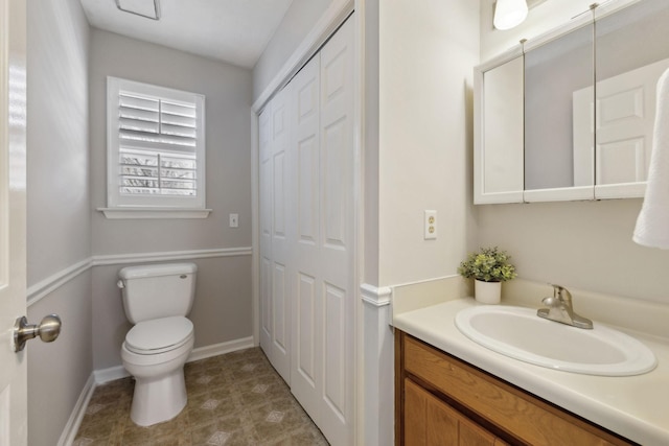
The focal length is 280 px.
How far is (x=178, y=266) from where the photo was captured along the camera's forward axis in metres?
2.00

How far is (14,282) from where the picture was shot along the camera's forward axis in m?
0.58

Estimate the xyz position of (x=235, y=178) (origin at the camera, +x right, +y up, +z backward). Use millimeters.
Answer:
(-826, 376, -2369)

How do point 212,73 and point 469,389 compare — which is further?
point 212,73

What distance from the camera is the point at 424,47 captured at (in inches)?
44.0

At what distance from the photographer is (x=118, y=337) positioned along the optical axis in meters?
2.00

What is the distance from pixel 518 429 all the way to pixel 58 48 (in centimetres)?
229

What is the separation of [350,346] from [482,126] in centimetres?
110

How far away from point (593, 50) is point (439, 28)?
1.75 ft

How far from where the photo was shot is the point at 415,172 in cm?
110

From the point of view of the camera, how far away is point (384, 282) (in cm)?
103

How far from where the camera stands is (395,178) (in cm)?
105

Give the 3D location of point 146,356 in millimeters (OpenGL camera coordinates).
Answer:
(-987, -704, -1491)

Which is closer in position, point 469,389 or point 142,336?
point 469,389

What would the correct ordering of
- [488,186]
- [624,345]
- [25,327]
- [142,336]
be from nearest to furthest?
[25,327], [624,345], [488,186], [142,336]

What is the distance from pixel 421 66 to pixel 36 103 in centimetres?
154

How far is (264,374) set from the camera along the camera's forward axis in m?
2.03

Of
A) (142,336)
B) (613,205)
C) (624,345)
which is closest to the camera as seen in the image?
(624,345)

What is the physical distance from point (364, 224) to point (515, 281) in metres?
0.69

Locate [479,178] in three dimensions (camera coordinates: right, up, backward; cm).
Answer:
(63, 19, -122)

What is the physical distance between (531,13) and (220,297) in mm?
2557

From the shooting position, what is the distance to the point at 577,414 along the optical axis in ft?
1.90

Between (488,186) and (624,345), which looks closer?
(624,345)
